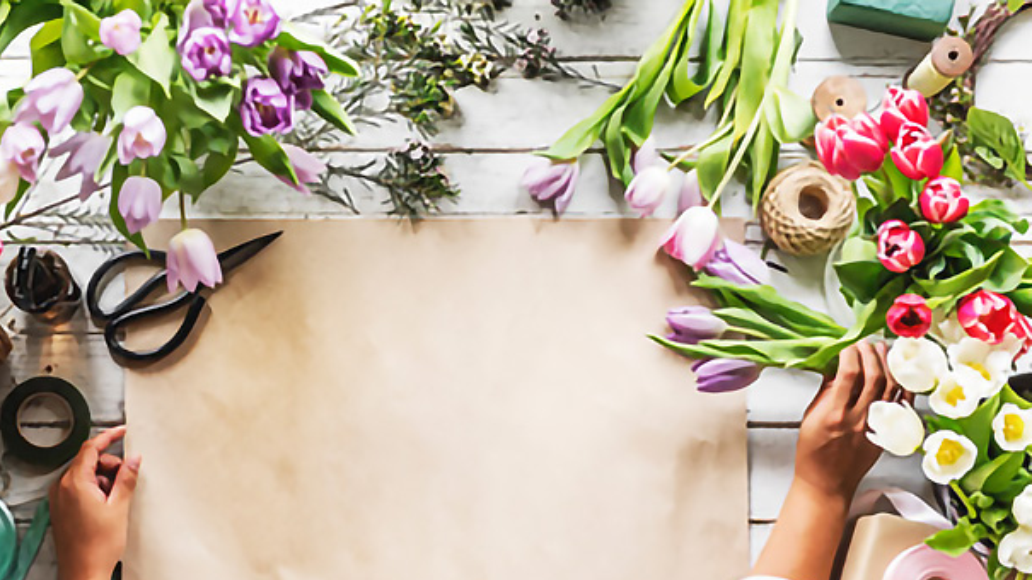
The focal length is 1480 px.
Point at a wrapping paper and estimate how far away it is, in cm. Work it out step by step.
Position in the image: (432, 464)
Edges: (135, 500), (744, 429)
Span in pixels = √((744 − 135)² + (500 − 429)²) = 613 px
Actual span ≈ 61.4 cm
Depth = focal length × actual span / span in pixels = 1480 × 61.4 / 613 = 148.2 cm
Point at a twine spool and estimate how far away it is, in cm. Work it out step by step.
Position in the image: (807, 210)
Edges: (761, 222), (853, 198)
Span in pixels = √((853 − 761)² + (222 − 198)²) = 95 px
Actual span ≈ 9.4 cm
Depth = focal length × actual span / span in pixels = 1480 × 9.4 / 95 = 146.4 cm
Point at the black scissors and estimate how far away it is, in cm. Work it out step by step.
Position in the image: (156, 309)
Edges: (99, 326), (282, 232)
Span in pixels = √((282 − 99)² + (326 − 232)²) = 206 px
Actual span ≈ 20.5 cm
Depth = focal length × actual span / span in pixels = 1480 × 20.5 / 206 = 147.3 cm
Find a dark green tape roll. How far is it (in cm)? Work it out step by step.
Position in the image: (34, 449)
Edges: (5, 451), (81, 393)
Span in pixels = √((81 − 5)² + (451 − 393)²) = 96 px
Actual span ≈ 9.5 cm
Depth = focal length × actual span / span in pixels = 1480 × 9.5 / 96 = 146.5 cm
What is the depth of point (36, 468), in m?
1.50
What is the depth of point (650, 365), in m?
1.48
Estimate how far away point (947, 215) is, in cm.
130.5
